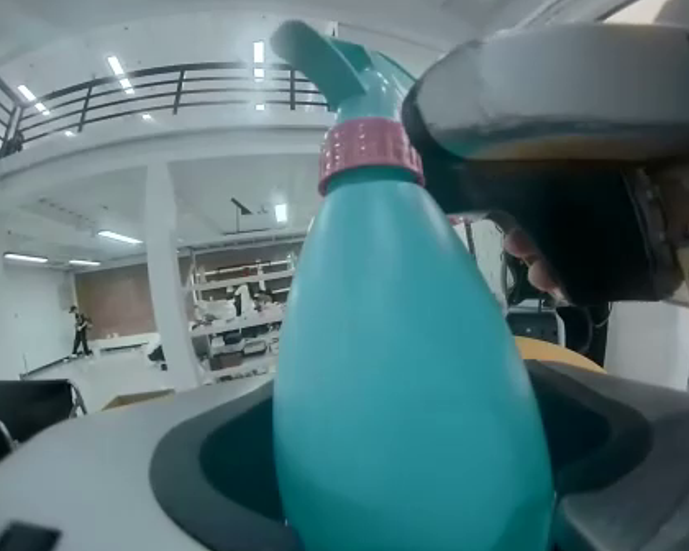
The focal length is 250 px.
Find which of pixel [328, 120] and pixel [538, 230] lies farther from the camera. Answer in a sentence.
Ranking pixel [328, 120] and pixel [538, 230] by depth, the farther comes out as pixel [328, 120].
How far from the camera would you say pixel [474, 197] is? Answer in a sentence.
Pixel [474, 197] sits 7.7 centimeters from the camera.
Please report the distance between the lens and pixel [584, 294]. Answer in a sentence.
The distance between the camera and pixel [584, 294] comes out to 6.8 centimeters.
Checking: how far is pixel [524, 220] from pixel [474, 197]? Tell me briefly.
Straight-line distance, pixel [524, 220] to pixel [474, 197]: 2.0 centimeters.
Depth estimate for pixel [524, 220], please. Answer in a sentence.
From the lens, pixel [524, 220] is about 6.9 centimeters away.
